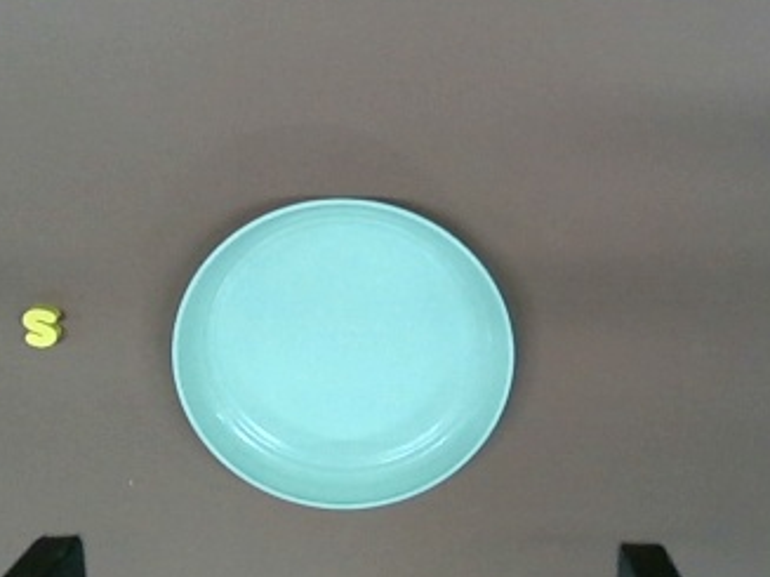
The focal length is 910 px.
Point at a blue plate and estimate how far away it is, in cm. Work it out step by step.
Location: (344, 335)
Opposite edges: (173, 354), (512, 354)
Span in pixels = 512 - 173 = 339 px
Physical span ≈ 19.8 cm
Depth = focal length · physical span / span in pixels = 910 · 19.8 / 339 = 53.2 cm
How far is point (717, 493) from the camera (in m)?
0.59
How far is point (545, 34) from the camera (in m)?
0.50
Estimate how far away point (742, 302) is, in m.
0.55
